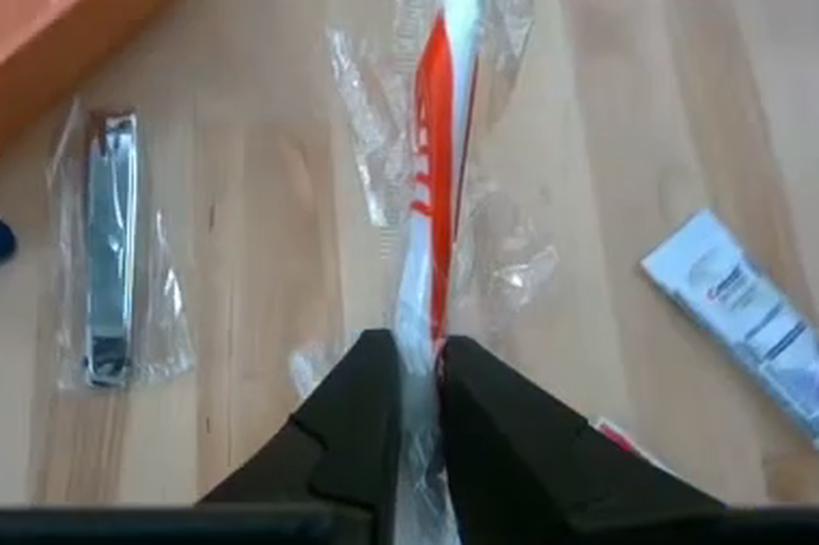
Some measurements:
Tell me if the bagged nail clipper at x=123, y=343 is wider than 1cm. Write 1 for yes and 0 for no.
1

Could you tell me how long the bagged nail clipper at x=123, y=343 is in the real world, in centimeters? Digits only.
8.7

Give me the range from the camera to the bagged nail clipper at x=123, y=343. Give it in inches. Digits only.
7.7

